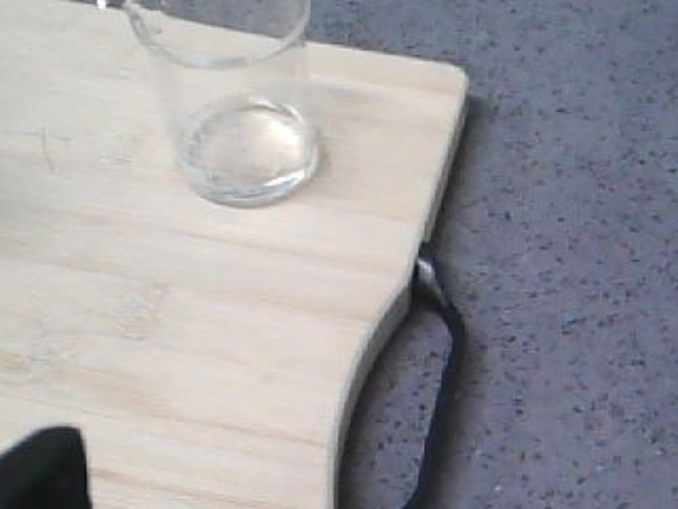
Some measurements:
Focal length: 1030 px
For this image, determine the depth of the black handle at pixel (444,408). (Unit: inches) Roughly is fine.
11
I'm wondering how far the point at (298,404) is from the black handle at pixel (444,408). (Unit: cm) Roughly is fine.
4
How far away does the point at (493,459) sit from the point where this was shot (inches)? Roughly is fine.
11
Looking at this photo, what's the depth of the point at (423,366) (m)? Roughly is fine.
0.30
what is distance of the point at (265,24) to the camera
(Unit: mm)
305
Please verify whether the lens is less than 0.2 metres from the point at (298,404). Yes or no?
no
